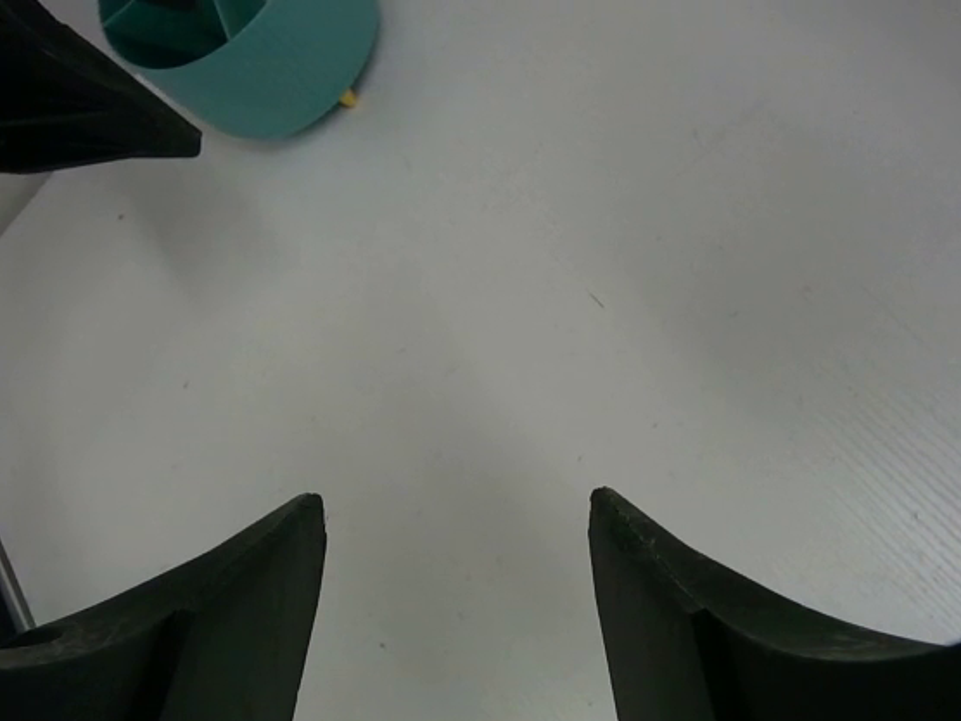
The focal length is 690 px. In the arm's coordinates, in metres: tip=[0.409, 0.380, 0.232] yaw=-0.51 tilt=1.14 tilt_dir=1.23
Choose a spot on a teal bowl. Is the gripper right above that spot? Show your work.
Teal bowl: pixel (260, 68)
Going straight down, the gripper lands at: (613, 548)
Gap right in the picture ≈ -0.164 m
Gap up in the picture ≈ 0.258 m
Picture right, in the arm's axes = (cos(yaw), sin(yaw)) = (cos(-0.51), sin(-0.51)) = (0.873, -0.488)
Picture up, in the arm's axes = (-sin(yaw), cos(yaw)) = (0.488, 0.873)
Move = gap right × picture right + gap up × picture up = -0.164 × (0.873, -0.488) + 0.258 × (0.488, 0.873) = (-0.017, 0.305) m
New position = tip + move = (0.409, 0.380) + (-0.017, 0.305) = (0.392, 0.685) m
Distance to move = √((-0.017)² + 0.305²) = 0.305 m
Lined up (within 0.02 m)? 0.305 ≥ 0.02, so no
